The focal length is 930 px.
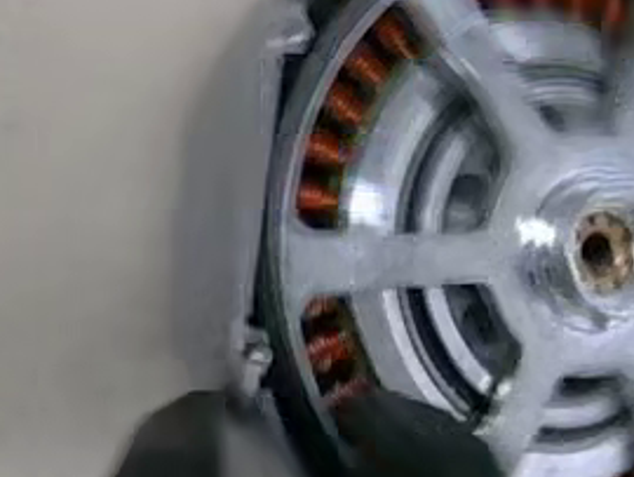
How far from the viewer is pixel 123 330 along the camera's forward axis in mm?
115

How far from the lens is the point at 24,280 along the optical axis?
11.1 cm

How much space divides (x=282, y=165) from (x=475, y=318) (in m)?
0.03

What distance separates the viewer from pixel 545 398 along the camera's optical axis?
0.11 meters

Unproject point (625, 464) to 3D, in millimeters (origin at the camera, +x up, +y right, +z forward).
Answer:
(-27, 37, 116)

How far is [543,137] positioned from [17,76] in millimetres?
63

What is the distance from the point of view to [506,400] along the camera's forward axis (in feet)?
0.35

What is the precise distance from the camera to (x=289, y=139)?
105 millimetres

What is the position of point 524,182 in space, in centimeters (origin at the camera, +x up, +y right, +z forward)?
(0.6, 2.3, 11.0)

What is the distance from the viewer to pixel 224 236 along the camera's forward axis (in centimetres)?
12.1

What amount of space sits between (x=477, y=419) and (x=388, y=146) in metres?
0.03

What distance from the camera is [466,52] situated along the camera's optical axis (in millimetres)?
111

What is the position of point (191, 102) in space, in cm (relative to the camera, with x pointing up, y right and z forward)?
(1.7, -1.6, 12.2)

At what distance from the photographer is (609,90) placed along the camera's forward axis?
119 mm

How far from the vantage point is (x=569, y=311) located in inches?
4.38

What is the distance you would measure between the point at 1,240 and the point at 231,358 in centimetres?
3.2

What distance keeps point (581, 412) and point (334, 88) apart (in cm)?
4.8

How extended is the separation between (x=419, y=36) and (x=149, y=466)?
0.06 meters
